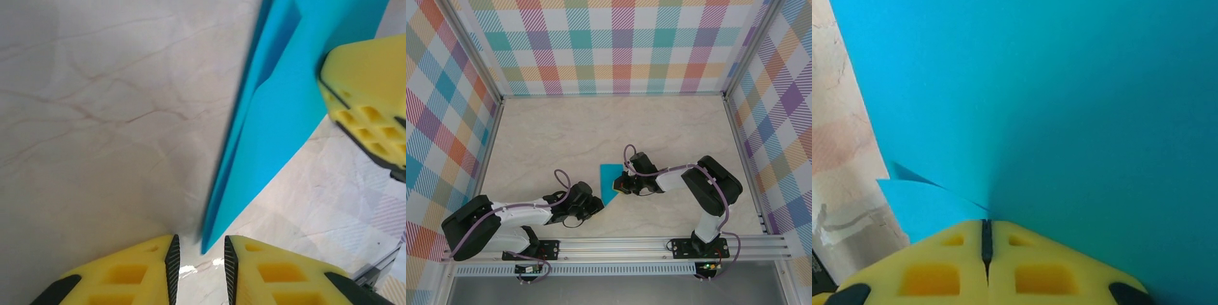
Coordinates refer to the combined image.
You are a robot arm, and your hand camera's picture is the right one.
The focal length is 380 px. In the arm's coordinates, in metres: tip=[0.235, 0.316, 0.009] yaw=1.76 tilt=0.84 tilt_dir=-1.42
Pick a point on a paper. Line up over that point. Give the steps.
Paper: pixel (1046, 40)
Going straight down, the gripper lands at: (997, 236)
Gap right in the image ≈ 0.012 m
Gap up in the image ≈ 0.054 m
Image right, in the arm's axes = (cos(yaw), sin(yaw)) = (cos(1.76), sin(1.76)) = (-0.188, 0.982)
Image up, in the arm's axes = (-sin(yaw), cos(yaw)) = (-0.982, -0.188)
Move = gap right × image right + gap up × image up = 0.012 × (-0.188, 0.982) + 0.054 × (-0.982, -0.188) = (-0.055, 0.002) m
Target = tip + move = (0.235, 0.316) + (-0.055, 0.002) = (0.180, 0.318) m
Length of the move = √((-0.055)² + 0.002²) = 0.055 m
Lined up before the move (within 0.02 m)? 0.055 ≥ 0.02, so no
